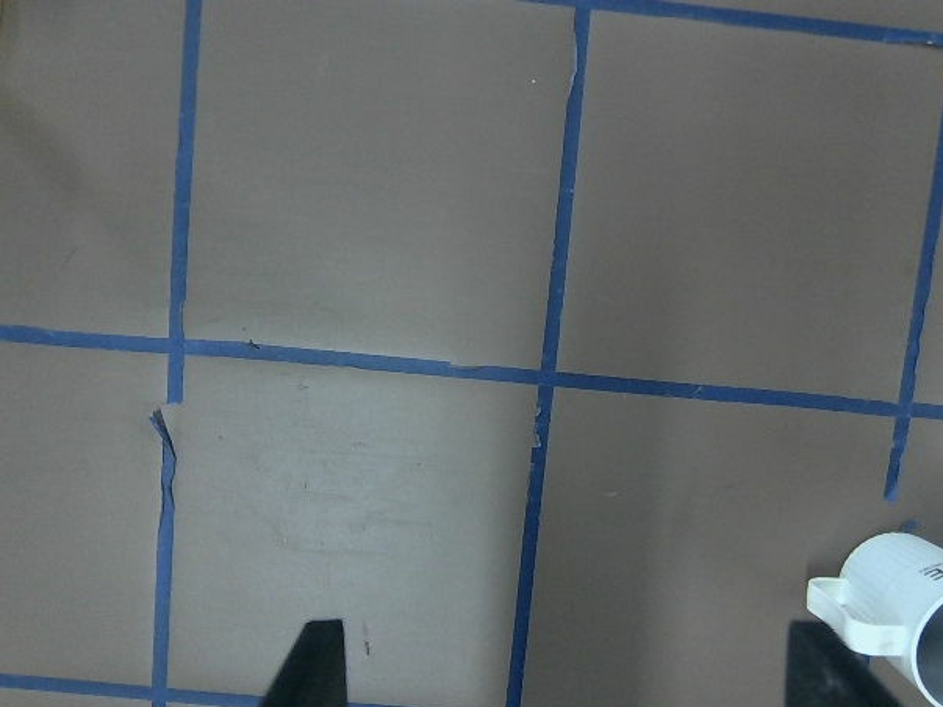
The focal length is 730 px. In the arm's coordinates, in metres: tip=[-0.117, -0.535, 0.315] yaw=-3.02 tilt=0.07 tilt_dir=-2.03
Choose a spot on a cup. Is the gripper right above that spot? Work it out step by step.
Cup: pixel (937, 642)
Going straight down, the gripper lands at: (510, 438)
Gap right in the picture ~ 0.272 m
Gap up in the picture ~ -0.136 m
Picture right, in the arm's axes = (cos(yaw), sin(yaw)) = (cos(-3.02), sin(-3.02)) = (-0.993, -0.121)
Picture up, in the arm's axes = (-sin(yaw), cos(yaw)) = (0.121, -0.993)
Move = gap right * picture right + gap up * picture up = 0.272 * (-0.993, -0.121) + (-0.136) * (0.121, -0.993) = (-0.287, 0.102) m
Target = tip + move = (-0.117, -0.535) + (-0.287, 0.102) = (-0.404, -0.433) m
Distance to move = sqrt((-0.287)**2 + 0.102**2) = 0.305 m
Lined up (within 0.02 m)? 0.305 >= 0.02, so no
